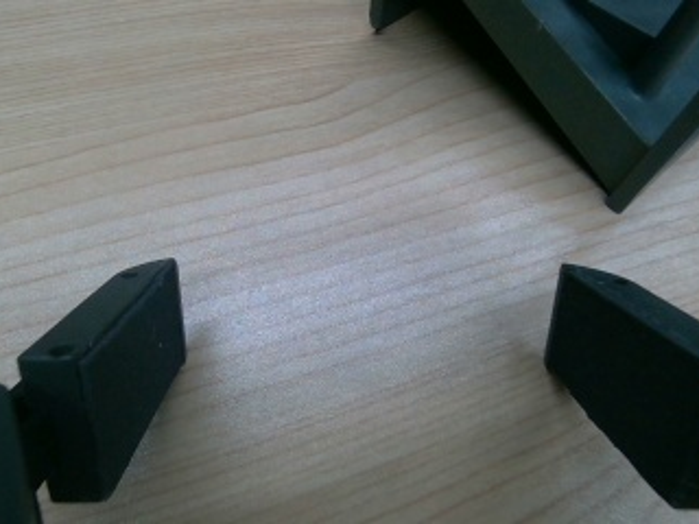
The depth at pixel column 199, row 145 is 13.0 centimeters.
Measured from the camera, pixel column 368, row 94 is 14.3 centimeters away.
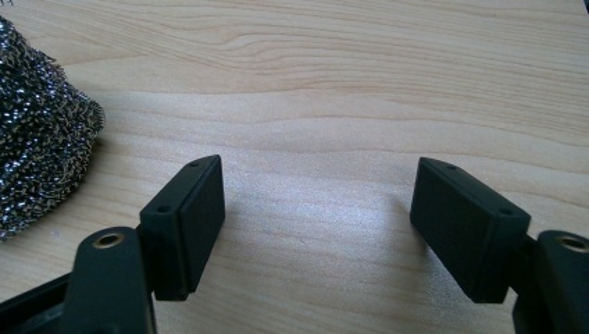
The depth at pixel column 86, row 113 is 10.3 centimeters.
Measured from the camera, pixel column 381, row 224 is 10.7 centimeters away.
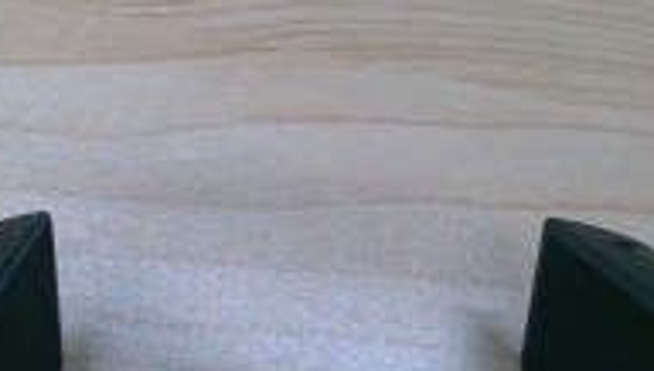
The depth at pixel column 550, row 318 is 9.0 centimeters.
Measured from the camera, pixel column 267, row 219 is 11.8 centimeters away.
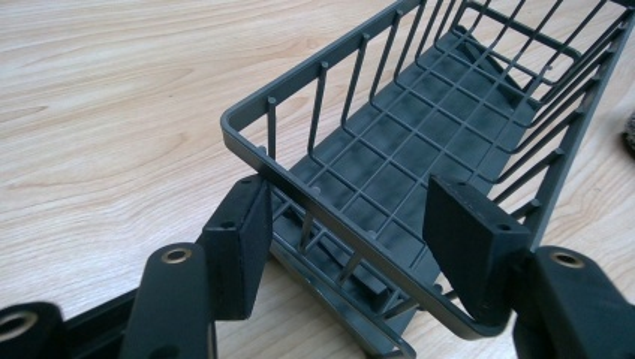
The depth at pixel column 472, row 14 is 36.2 centimeters.
Measured from the camera, pixel column 205, row 157 is 21.0 centimeters away.
